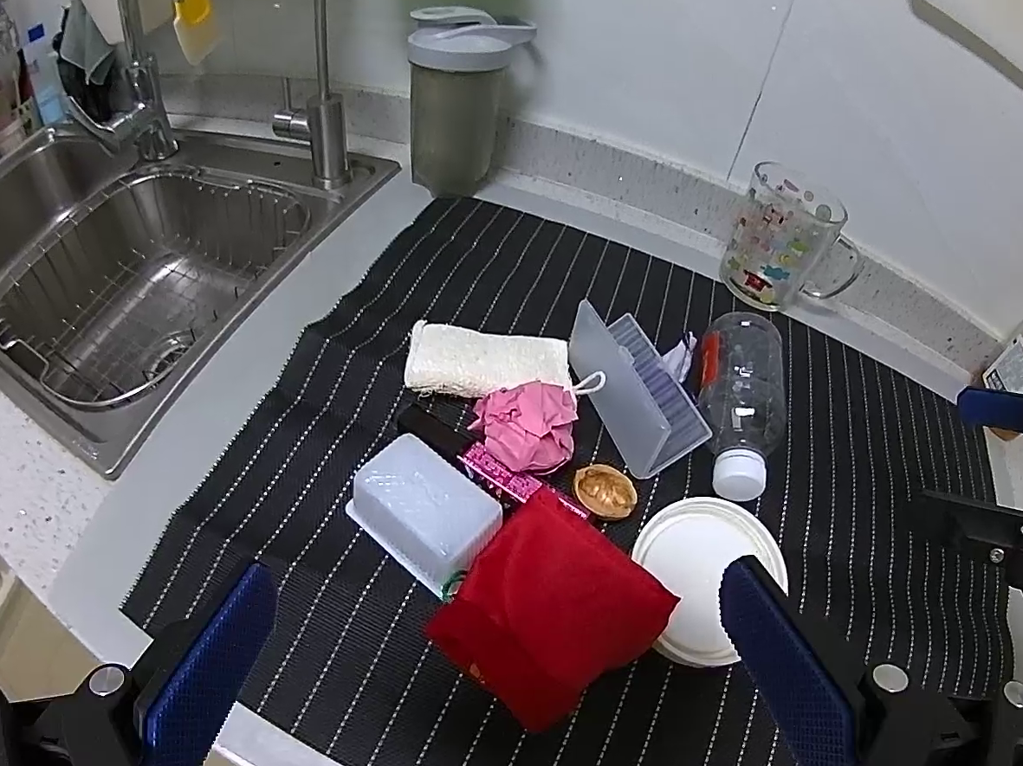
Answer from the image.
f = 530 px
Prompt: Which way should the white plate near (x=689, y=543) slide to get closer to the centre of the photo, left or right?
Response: Left.

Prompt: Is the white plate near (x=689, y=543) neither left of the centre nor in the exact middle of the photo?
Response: Yes.

